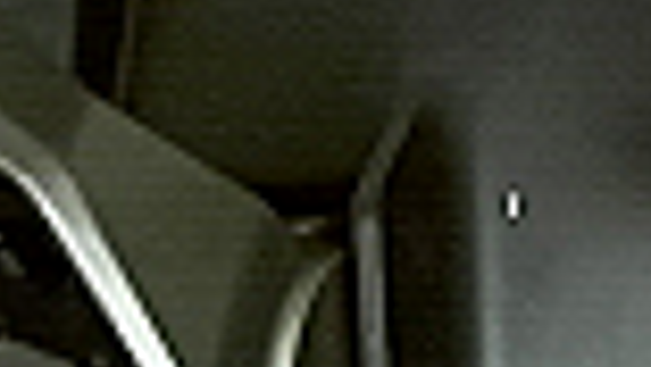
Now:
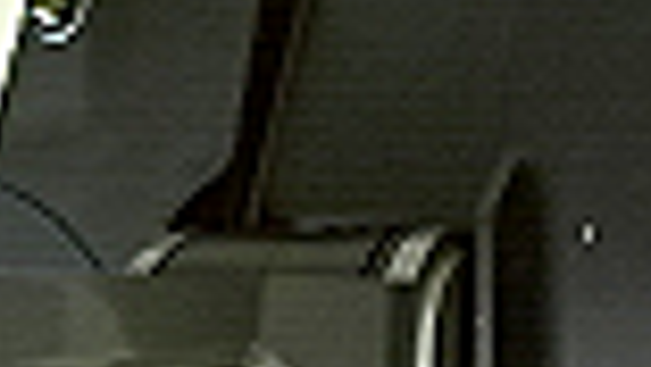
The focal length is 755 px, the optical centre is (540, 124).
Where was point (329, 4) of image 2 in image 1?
out of view
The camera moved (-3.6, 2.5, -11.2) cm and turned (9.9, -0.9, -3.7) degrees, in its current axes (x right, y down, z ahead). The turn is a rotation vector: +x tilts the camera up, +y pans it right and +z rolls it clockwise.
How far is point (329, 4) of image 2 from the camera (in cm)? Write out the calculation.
Same point in image 1: out of view, so can't triangulate
Estimated depth ≈ 56.6 cm
